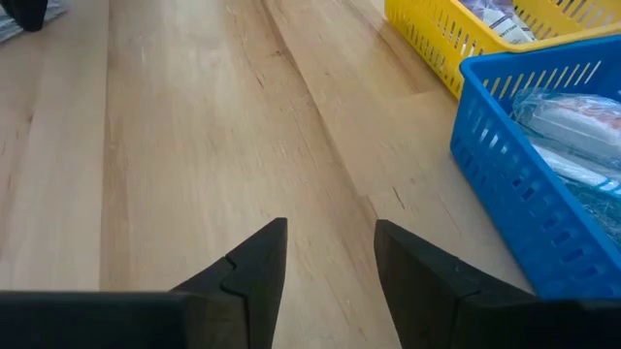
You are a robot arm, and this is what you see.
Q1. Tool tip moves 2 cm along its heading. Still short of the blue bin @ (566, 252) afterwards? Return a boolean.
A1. False

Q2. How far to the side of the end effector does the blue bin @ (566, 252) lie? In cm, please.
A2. Right 8.9 cm

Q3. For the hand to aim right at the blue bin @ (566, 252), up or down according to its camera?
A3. Down

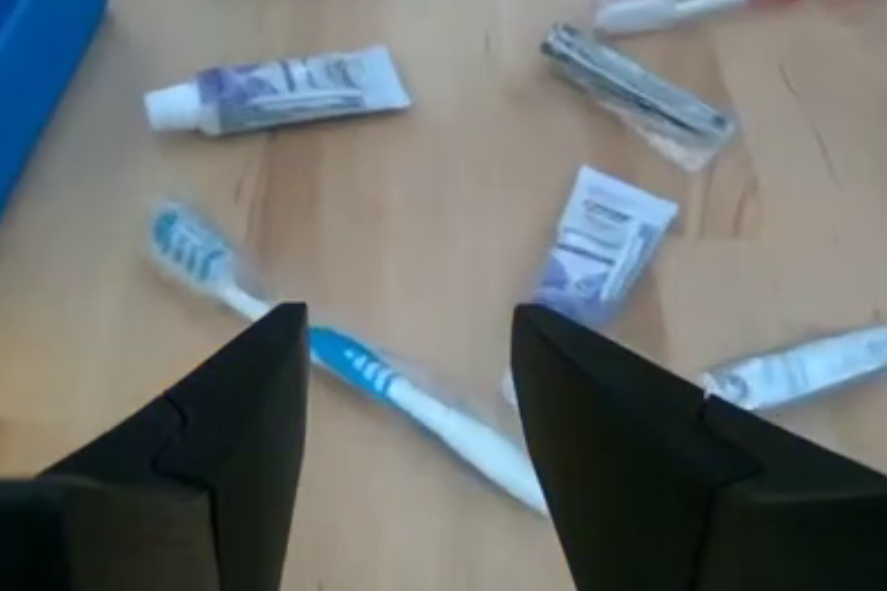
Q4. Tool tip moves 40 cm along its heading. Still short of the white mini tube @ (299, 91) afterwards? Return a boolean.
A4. False

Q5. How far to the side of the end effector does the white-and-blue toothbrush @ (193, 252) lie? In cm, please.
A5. Left 6.1 cm

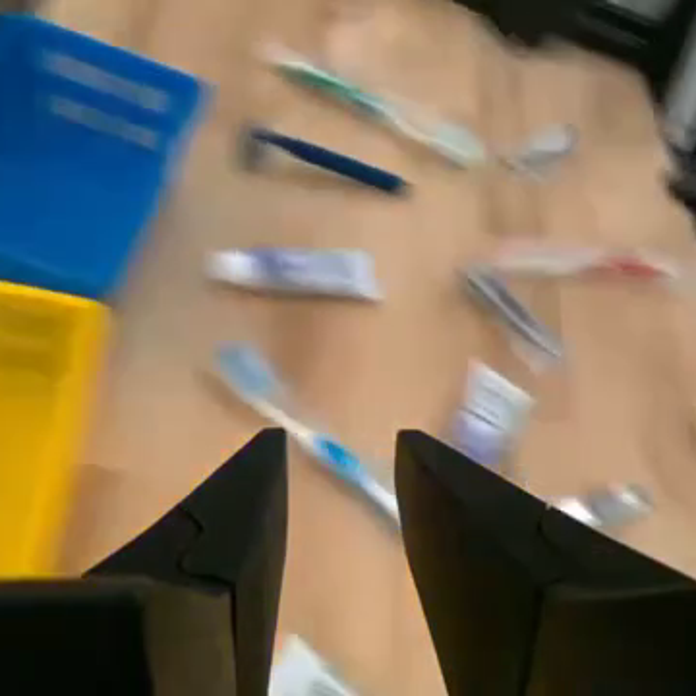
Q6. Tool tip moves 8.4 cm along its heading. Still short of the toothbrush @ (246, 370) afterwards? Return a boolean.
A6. True

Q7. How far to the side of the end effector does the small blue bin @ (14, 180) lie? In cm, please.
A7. Left 16.0 cm

